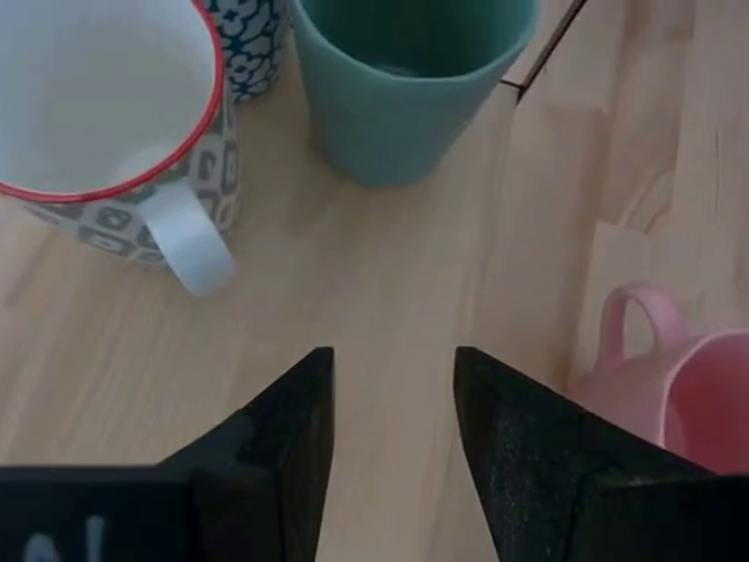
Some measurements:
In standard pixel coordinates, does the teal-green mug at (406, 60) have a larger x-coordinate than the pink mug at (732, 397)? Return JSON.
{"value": "no"}
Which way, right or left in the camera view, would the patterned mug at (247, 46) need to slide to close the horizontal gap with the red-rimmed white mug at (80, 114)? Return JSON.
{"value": "left"}
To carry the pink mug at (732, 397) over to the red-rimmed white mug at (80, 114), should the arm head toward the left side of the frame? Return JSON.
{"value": "yes"}
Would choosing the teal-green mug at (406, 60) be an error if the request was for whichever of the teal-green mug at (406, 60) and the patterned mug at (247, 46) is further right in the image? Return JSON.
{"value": "no"}
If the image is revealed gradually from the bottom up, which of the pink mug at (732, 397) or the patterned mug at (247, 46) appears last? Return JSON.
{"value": "the patterned mug"}
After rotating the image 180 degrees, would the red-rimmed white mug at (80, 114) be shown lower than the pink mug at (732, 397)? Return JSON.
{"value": "yes"}
